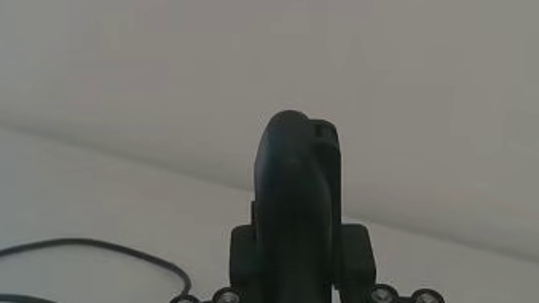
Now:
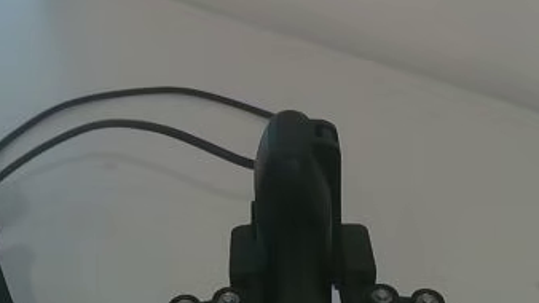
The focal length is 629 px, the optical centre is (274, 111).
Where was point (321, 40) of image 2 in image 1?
[216, 176]
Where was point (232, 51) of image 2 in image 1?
[130, 195]
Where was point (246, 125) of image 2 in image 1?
[143, 269]
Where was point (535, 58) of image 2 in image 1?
[401, 182]
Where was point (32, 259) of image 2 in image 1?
out of view
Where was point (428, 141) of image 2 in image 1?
hidden
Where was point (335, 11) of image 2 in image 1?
[226, 150]
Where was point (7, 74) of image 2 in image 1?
out of view
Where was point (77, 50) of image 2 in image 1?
out of view
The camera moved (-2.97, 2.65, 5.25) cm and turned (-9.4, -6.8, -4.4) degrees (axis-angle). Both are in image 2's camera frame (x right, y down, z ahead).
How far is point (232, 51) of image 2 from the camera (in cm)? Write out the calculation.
Match in image 1: (130, 195)
Lens distortion: small
Without the rotation = (130, 195) rotated by (9.4, 6.8, 4.4) degrees = (206, 83)
Shift in y = 83 - 51 = 32 px
Pixels from centre = 83 - 111 = -28 px
Depth = (focal length · move down - pixels from centre · move ahead) / shift = (629 · 2.65 - (-28) · 5.25) / 32 = (1666.85 - (-147)) / 32 = 1813.85 / 32 = 56.7 cm
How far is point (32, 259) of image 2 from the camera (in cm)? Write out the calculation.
Match in image 1: out of view, so can't triangulate
Estimated depth ≈ 37.0 cm
